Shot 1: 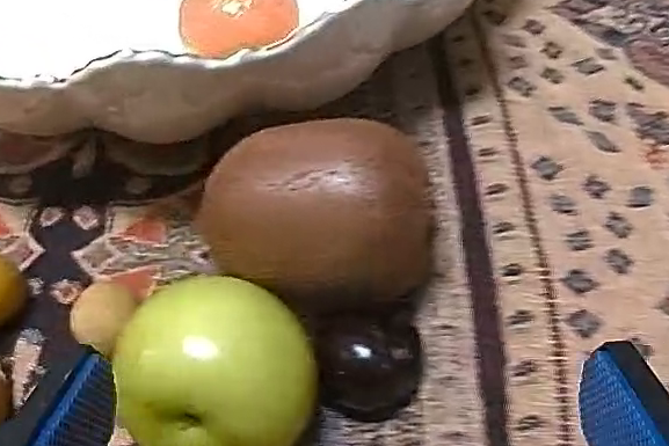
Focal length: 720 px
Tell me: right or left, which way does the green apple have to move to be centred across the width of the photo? right
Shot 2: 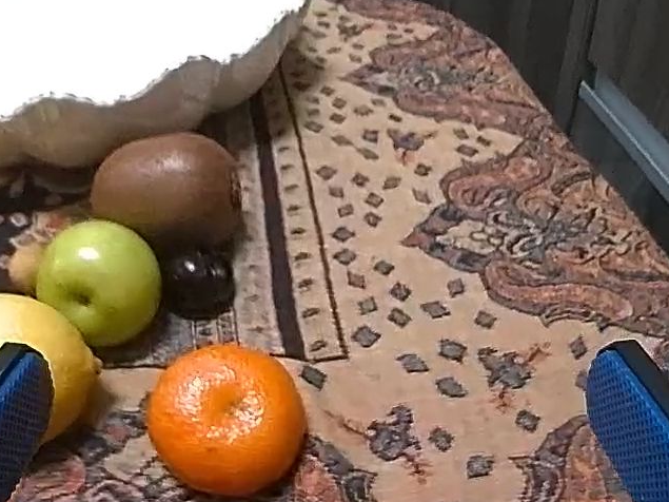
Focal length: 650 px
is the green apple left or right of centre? left
